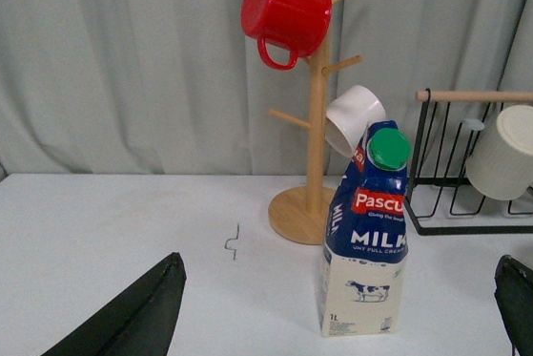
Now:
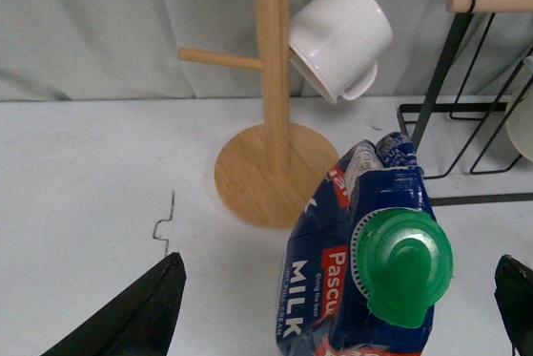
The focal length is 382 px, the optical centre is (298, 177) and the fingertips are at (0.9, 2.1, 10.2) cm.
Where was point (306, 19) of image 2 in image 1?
[336, 104]
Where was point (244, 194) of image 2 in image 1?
[290, 222]
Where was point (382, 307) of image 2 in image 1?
[381, 158]
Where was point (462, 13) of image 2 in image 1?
[425, 102]
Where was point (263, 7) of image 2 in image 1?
[314, 91]
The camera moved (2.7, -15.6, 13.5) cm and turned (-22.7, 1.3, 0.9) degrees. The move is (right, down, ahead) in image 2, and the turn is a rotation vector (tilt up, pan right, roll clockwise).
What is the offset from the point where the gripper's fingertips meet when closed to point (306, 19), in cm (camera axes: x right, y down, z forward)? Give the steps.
In image 1: (336, 104)
Lens distortion: small
With the camera's turn undone = (336, 104) rotated by (22.7, -1.3, -0.9) degrees = (330, -76)
Disparity in y = -76 − 19 = -95 px
Pixels from centre = -76 − 177 = -253 px
Depth = (focal length × move down − pixels from centre × move ahead) ÷ disparity = (382 × (-15.6) − (-253) × 13.5) ÷ (-95) = (-5959.2 − (-3415.5)) ÷ (-95) = -2543.7 ÷ (-95) = 26.8 cm
Right of the camera = (x − centre x) × depth ÷ focal length = (306 − 298) × 26.8 ÷ 382 = 0.6 cm
Down from the camera = (y − centre y) × depth ÷ focal length = (19 − 177) × 26.8 ÷ 382 = -11.1 cm
From the fingertips = (right, down, depth) − fingertips = (0.6, -11.1, 26.8) − (0.9, 2.1, 10.2) = (-0.3, -13.2, 16.6) cm
Between the fingers? no
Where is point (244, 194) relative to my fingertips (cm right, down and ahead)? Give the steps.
In image 1: (290, 222)
Lens distortion: small
With the camera's turn undone = (290, 222) rotated by (22.7, -1.3, -0.9) degrees = (280, 68)
Disparity in y = 68 − 194 = -126 px
Pixels from centre = 68 − 177 = -109 px
Depth = (focal length × move down − pixels from centre × move ahead) ÷ disparity = (382 × (-15.6) − (-109) × 13.5) ÷ (-126) = (-5959.2 − (-1471.5)) ÷ (-126) = -4487.7 ÷ (-126) = 35.6 cm
Right of the camera = (x − centre x) × depth ÷ focal length = (244 − 298) × 35.6 ÷ 382 = -5.0 cm
Down from the camera = (y − centre y) × depth ÷ focal length = (194 − 177) × 35.6 ÷ 382 = 1.6 cm
From the fingertips = (right, down, depth) − fingertips = (-5.0, 1.6, 35.6) − (0.9, 2.1, 10.2) = (-5.9, -0.5, 25.4) cm
Between the fingers? no
